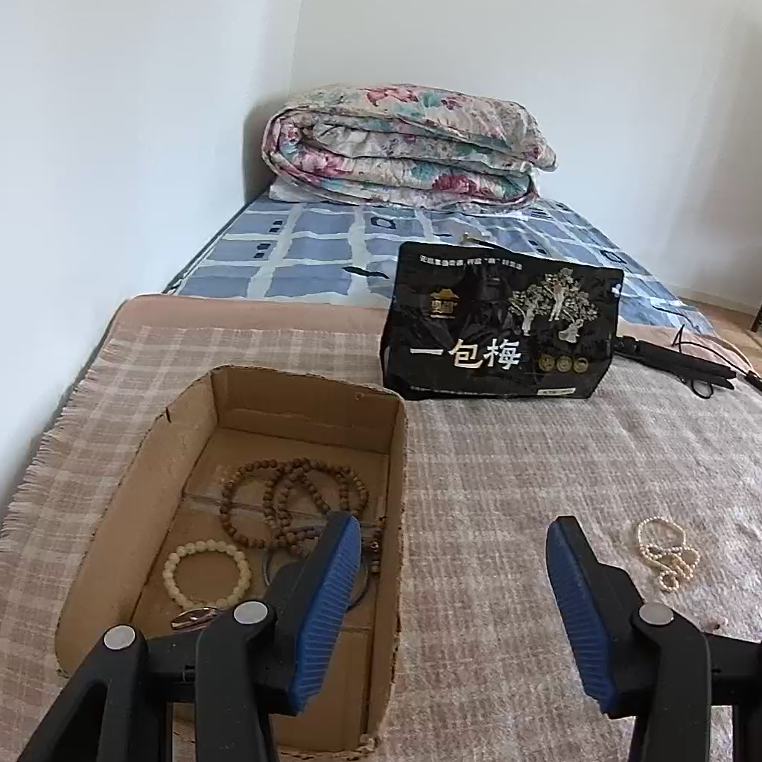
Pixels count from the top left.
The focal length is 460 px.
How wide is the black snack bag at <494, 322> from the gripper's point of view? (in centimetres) about 14.7 cm
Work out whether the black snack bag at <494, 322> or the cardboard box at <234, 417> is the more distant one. the black snack bag
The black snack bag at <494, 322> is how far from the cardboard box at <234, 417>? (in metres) about 0.254 m
